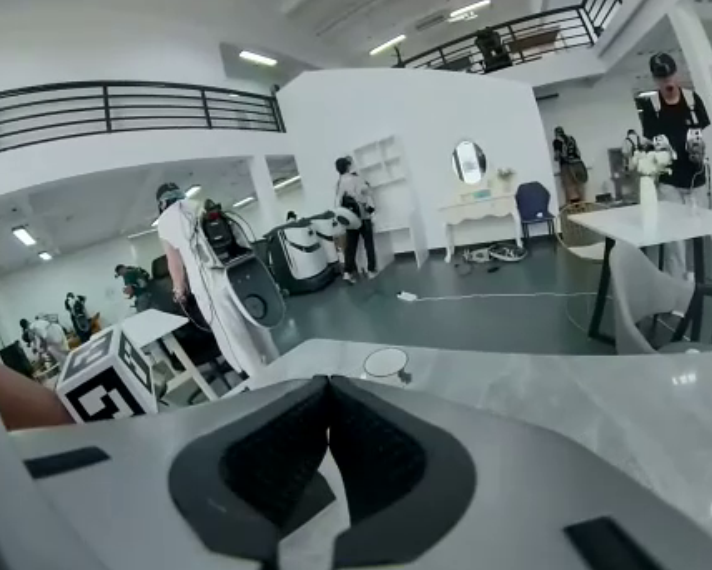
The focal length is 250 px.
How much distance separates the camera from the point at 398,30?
about 5.05 m
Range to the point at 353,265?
about 3.72 m
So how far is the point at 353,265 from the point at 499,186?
about 2.30 m
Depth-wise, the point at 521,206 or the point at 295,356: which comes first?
the point at 295,356
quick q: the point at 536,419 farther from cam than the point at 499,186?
no
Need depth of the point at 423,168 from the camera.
about 3.30 m
